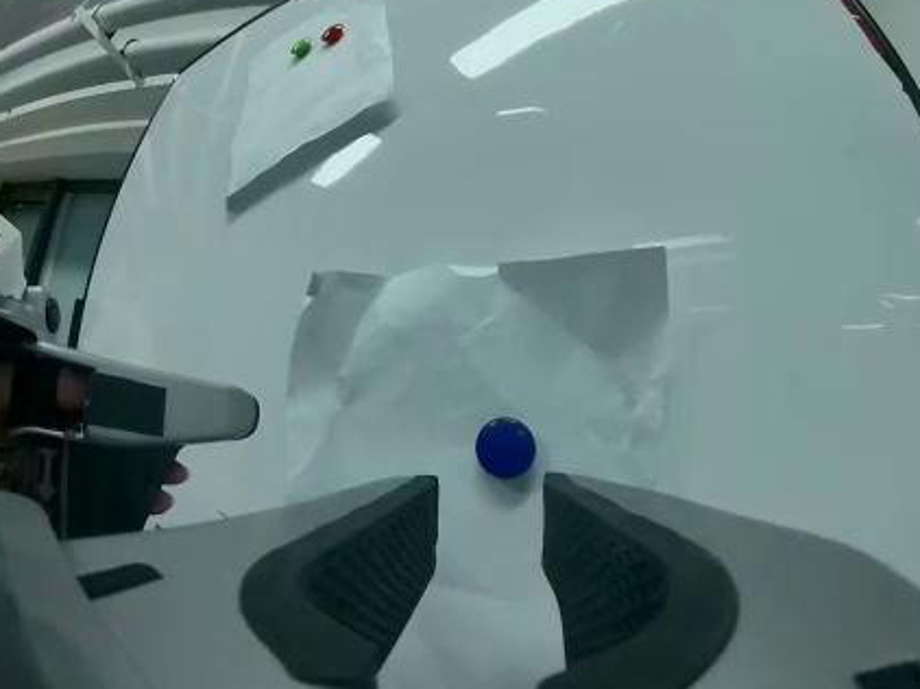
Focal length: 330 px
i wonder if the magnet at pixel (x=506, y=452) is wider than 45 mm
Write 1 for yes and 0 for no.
0

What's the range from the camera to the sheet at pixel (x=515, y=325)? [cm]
It's 16.8 cm away.

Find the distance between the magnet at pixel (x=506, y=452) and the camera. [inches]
Close to 5.9 in.

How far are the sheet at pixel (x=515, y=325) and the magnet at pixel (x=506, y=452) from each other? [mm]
~63 mm

